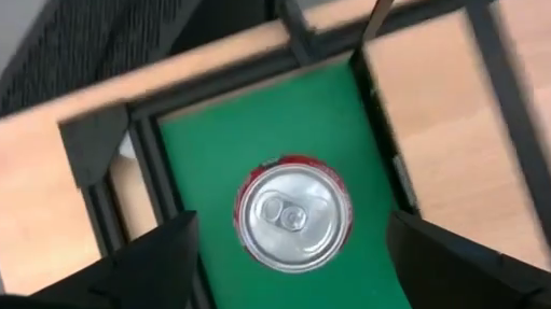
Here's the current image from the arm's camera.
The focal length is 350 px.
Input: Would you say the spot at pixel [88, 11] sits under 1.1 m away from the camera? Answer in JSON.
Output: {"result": true}
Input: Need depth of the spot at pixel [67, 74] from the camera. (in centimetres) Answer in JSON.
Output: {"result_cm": 61.9}
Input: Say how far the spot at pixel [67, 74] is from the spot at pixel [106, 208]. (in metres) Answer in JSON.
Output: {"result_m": 0.439}
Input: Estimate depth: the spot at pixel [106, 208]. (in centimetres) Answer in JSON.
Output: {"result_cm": 29.8}
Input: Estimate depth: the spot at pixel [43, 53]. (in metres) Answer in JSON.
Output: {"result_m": 0.624}
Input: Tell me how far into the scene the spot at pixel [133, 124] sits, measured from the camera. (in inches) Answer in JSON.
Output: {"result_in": 11.8}
